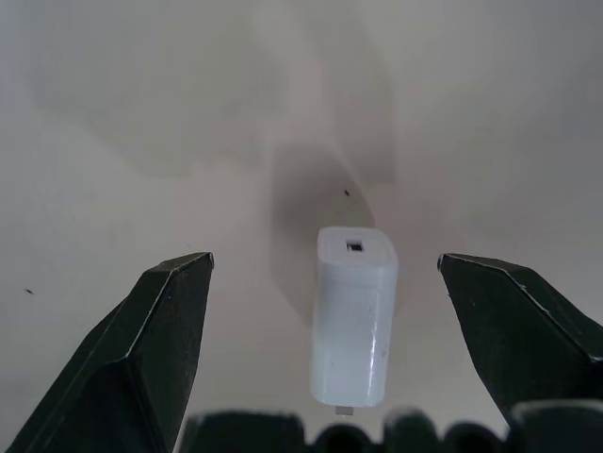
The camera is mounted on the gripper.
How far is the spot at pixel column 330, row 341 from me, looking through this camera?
11.1cm, roughly.
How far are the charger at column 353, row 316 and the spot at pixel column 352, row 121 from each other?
Around 6.8cm, point to point.
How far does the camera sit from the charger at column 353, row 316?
I'd say 10.8cm.
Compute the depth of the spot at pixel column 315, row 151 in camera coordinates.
I'd estimate 13.5cm.
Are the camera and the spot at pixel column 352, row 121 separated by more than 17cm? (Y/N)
N.
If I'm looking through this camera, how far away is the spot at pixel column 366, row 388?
11.3cm, roughly.
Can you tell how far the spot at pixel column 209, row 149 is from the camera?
13.6cm or so.
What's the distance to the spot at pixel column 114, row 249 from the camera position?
About 14.9cm from the camera.
